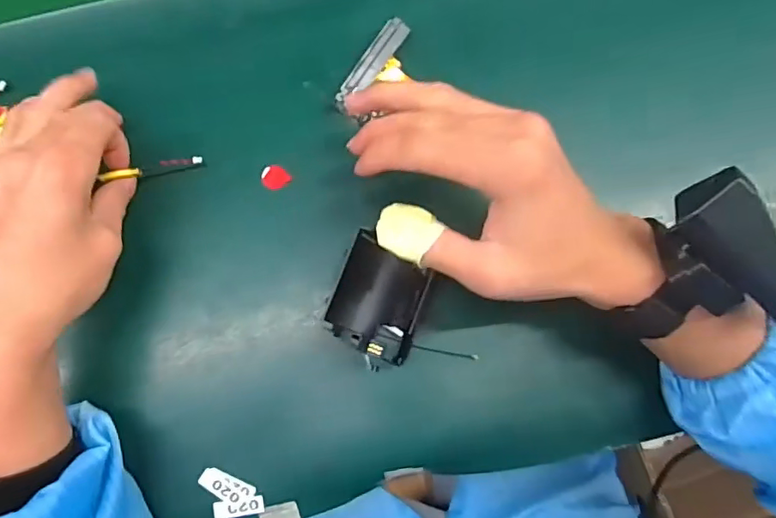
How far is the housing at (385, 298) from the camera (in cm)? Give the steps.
Edges: (412, 265), (371, 367)
True size ≈ 6.7 cm
Size in the image = √((412 - 371)² + (367 - 265)²) = 110 px
Focal length ≈ 550 px
Depth = focal length × true size / size in the image = 550 × 6.7 / 110 = 33.5 cm
